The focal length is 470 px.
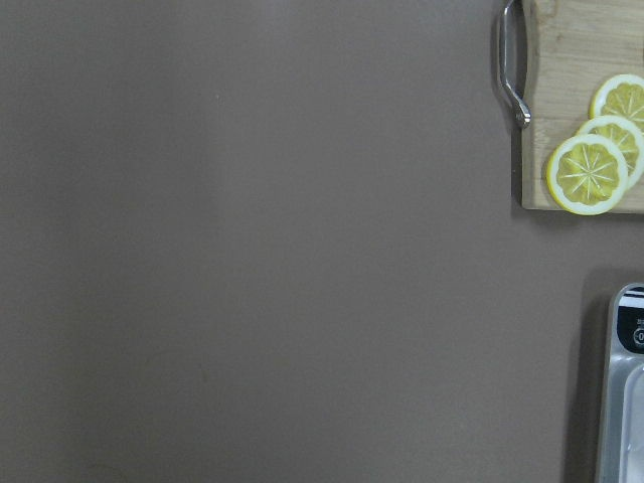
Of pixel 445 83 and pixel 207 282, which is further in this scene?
pixel 445 83

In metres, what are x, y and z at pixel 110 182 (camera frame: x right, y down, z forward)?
(-0.143, -0.041, 0.315)

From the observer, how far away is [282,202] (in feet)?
1.079

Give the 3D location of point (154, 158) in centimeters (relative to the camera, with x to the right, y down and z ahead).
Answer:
(-11.4, -5.8, 31.9)

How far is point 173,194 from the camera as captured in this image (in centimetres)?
32.0

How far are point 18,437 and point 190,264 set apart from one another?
0.157m

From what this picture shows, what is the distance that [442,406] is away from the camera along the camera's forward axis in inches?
13.35

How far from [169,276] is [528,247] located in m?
0.261

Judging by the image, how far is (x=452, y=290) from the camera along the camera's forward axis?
343 mm

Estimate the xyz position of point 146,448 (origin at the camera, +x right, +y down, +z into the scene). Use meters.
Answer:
(-0.118, 0.137, 0.313)

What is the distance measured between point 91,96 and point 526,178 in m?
0.311

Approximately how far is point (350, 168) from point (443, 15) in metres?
0.135

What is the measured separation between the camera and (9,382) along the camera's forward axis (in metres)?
0.303

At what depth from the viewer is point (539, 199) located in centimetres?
33.4

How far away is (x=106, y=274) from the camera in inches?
12.32

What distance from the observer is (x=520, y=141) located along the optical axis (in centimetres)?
35.2

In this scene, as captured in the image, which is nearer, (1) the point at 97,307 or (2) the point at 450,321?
(1) the point at 97,307

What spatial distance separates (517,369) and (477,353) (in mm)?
34

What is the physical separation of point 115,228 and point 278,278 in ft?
0.375

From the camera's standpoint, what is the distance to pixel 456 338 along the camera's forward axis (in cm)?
34.2

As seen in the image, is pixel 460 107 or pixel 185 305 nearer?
pixel 185 305
